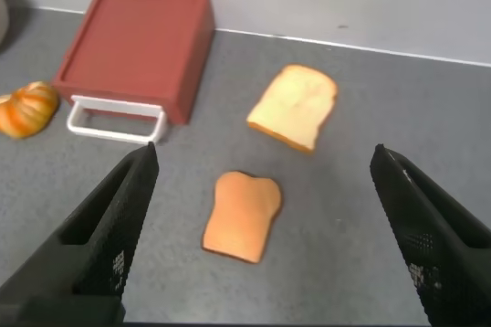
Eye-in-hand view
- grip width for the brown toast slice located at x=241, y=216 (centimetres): 8.3
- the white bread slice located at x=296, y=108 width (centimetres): 10.1
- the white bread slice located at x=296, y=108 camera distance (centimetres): 45.4
